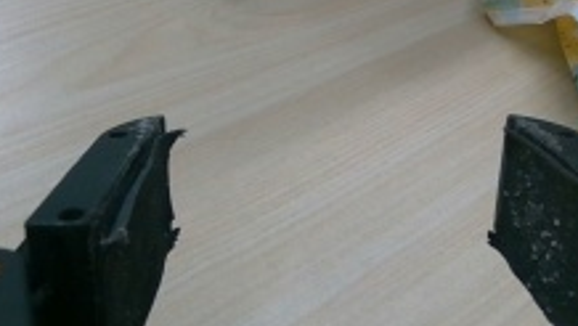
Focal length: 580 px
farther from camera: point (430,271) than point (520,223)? Yep
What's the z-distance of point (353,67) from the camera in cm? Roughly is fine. About 25 cm
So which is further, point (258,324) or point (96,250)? Point (258,324)
